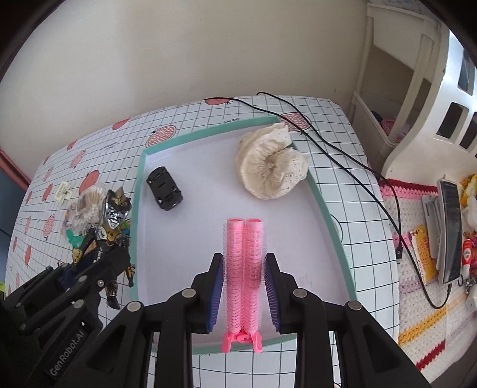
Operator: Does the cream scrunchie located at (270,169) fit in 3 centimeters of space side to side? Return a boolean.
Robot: False
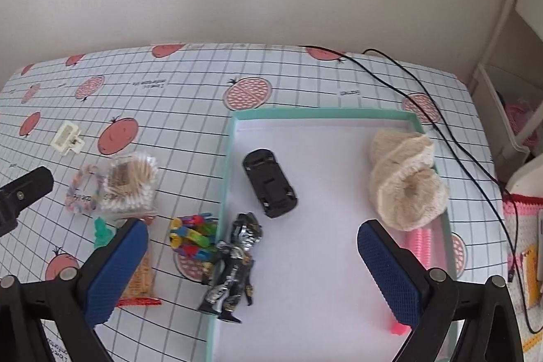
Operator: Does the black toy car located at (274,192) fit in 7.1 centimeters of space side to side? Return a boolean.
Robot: True
